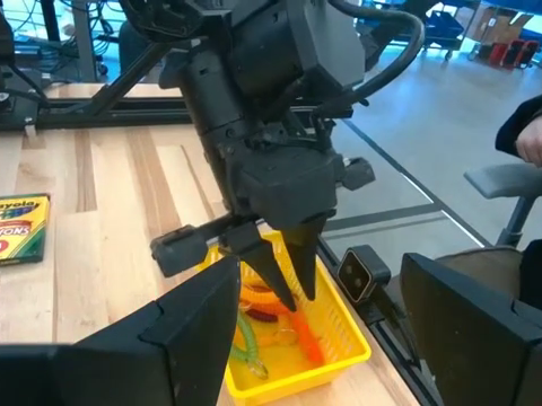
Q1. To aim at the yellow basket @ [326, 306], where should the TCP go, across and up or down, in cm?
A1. 2.0 to the right, 14.4 down

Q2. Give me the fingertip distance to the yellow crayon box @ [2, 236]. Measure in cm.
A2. 40.3

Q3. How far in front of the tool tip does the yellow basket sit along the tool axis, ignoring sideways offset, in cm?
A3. 18.6

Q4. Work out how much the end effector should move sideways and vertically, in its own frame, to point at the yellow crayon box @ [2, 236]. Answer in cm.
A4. 30.8 to the left, 10.0 down

